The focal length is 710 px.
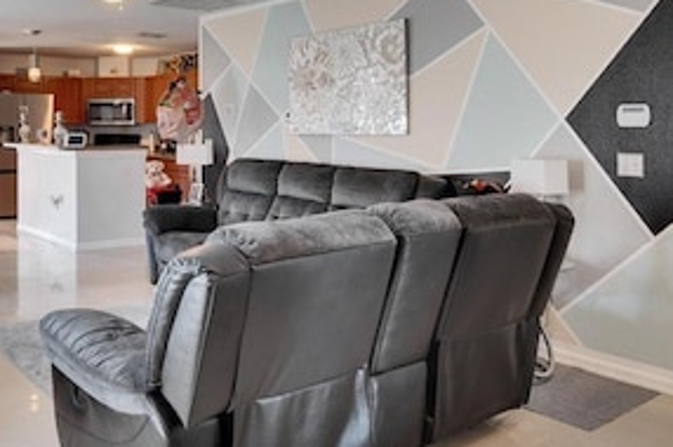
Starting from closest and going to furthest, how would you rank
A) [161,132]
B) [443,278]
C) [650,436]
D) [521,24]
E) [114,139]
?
1. [443,278]
2. [650,436]
3. [521,24]
4. [161,132]
5. [114,139]

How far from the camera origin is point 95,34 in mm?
7883

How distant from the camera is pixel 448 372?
2954mm

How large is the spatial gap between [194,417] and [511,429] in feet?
5.89

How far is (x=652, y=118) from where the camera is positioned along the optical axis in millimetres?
3894

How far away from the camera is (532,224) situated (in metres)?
2.95

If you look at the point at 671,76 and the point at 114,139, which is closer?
the point at 671,76

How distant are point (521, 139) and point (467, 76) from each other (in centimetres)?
55

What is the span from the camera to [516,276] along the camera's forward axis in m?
3.02

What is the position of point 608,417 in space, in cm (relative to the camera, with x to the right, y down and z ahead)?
(121, 86, 363)

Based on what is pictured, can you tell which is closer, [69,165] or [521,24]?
[521,24]

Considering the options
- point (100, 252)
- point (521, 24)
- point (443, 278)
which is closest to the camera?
point (443, 278)

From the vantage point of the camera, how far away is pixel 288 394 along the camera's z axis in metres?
2.36

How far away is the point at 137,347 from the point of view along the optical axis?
2.32 meters

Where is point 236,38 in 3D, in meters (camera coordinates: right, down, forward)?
(-0.92, -1.69, 6.27)

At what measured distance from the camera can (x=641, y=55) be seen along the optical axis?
388cm

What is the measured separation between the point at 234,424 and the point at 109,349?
47 centimetres

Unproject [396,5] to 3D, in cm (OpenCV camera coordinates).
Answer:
(41, -156, 503)

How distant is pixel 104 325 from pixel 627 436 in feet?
7.63

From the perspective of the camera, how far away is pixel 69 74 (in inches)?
406

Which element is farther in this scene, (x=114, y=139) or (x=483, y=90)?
(x=114, y=139)

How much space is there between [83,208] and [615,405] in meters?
5.23

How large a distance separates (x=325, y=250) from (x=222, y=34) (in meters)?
4.71
